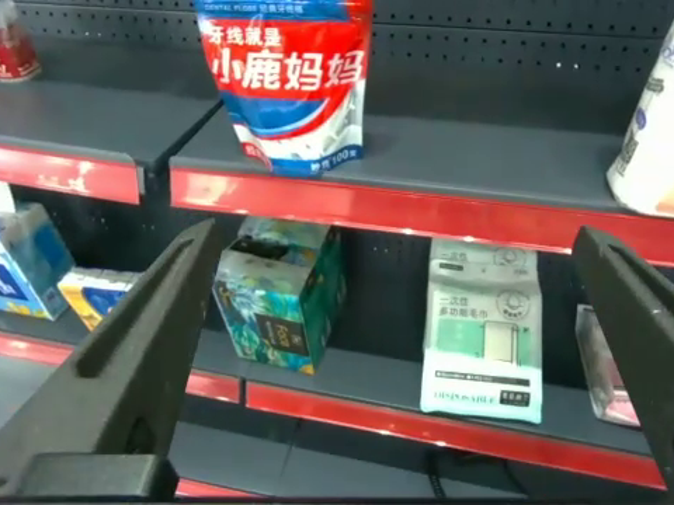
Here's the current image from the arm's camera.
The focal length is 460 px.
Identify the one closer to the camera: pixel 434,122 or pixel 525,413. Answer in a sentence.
Pixel 434,122 is nearer.
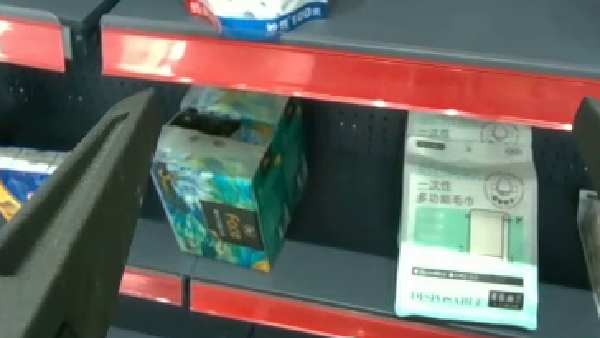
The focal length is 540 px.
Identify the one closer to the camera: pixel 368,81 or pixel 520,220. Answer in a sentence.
Pixel 368,81 is nearer.
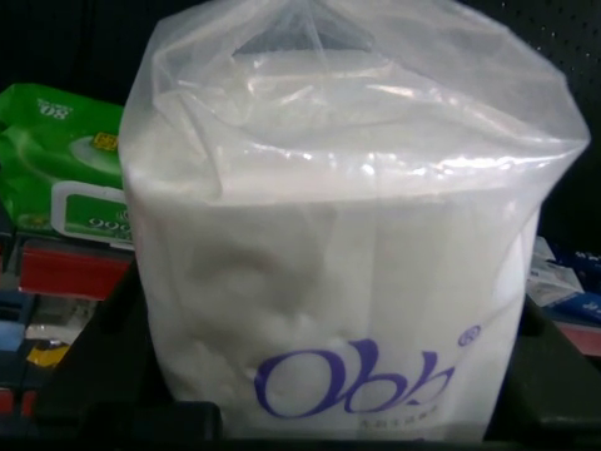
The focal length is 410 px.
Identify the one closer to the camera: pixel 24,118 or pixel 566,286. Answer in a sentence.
Pixel 24,118 is nearer.
